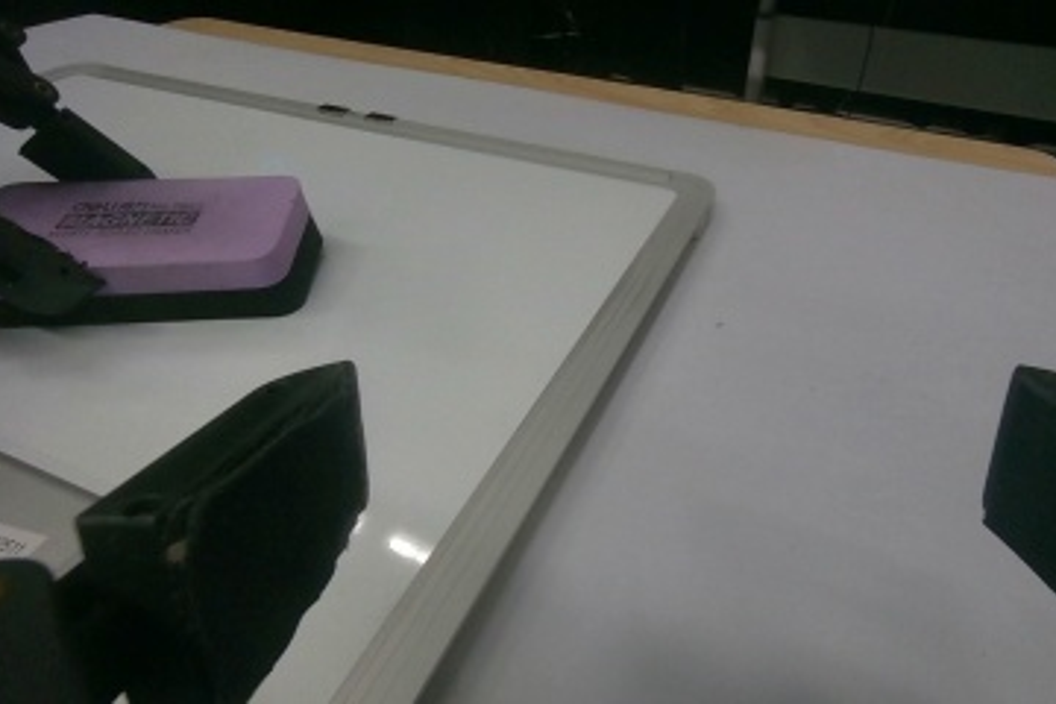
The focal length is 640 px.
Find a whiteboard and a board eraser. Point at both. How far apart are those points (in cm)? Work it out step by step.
Whiteboard: at (503, 244), depth ≈ 27.2 cm
Board eraser: at (198, 244), depth ≈ 21.5 cm
Difference in the image plane ≈ 9.5 cm
Depth difference = 27.2 - 21.5 = 5.7 cm
Straight-line distance = √(difference in the image plane² + depth difference²) = √(9.5² + 5.7²) = 11.1 cm
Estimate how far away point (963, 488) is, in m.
0.189
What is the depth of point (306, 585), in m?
0.071
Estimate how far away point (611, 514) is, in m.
0.181
